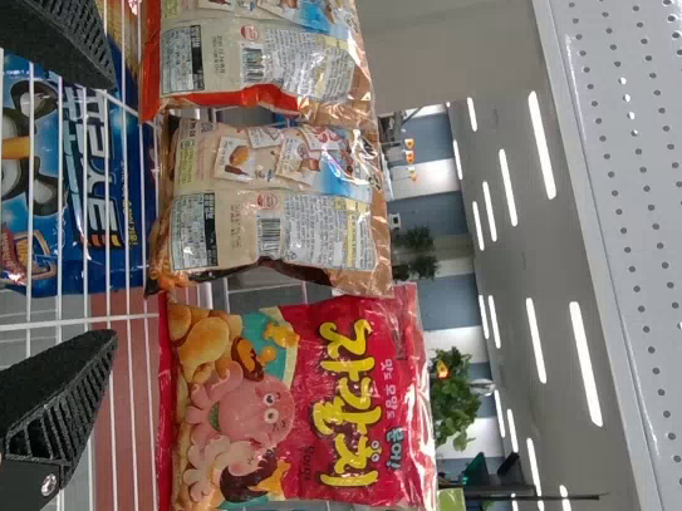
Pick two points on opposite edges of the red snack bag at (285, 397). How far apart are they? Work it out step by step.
True size ≈ 20.9 cm
Edge pixels: (161, 397), (427, 397)
Size in pixels = 427 − 161 = 266 px
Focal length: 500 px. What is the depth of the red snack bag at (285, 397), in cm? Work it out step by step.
Distance = focal length × true size / size in pixels = 500 × 20.9 / 266 = 39.3 cm
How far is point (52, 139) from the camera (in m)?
0.404
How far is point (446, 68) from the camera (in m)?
1.900
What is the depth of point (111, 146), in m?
0.425
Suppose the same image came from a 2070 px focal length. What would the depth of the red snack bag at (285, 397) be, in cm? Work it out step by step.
Distance = focal length × true size / size in pixels = 2070 × 20.9 / 266 = 162.6 cm
